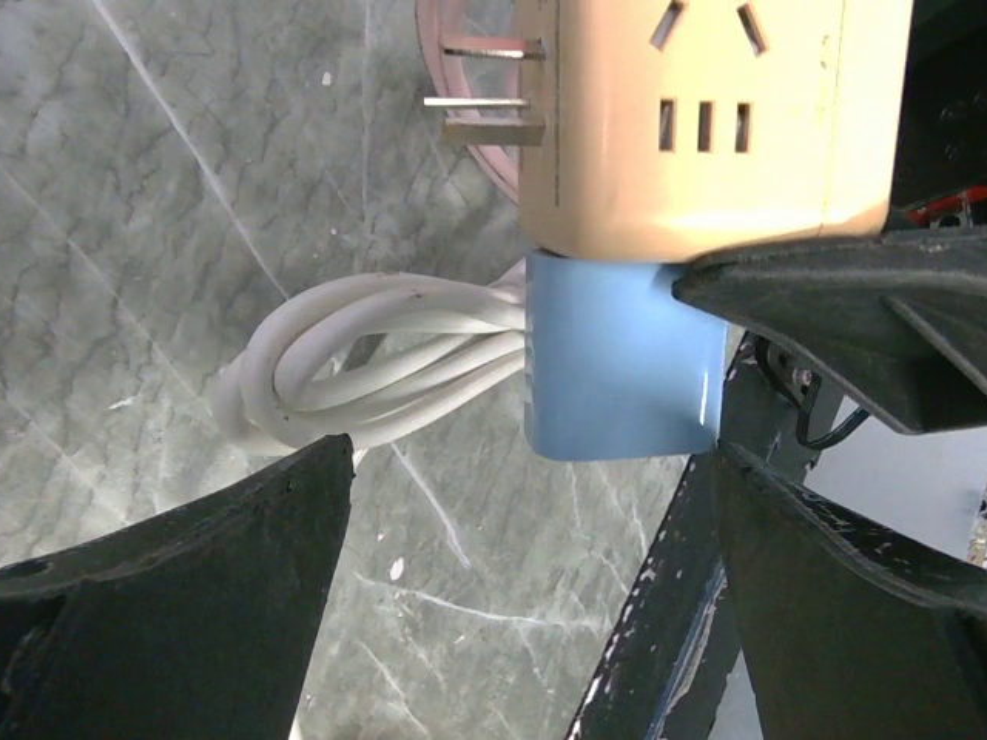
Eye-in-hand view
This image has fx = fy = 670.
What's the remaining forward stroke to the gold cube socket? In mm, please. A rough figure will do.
13 mm.
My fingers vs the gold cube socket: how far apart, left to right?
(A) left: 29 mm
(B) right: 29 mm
B
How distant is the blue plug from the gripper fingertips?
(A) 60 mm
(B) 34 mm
B
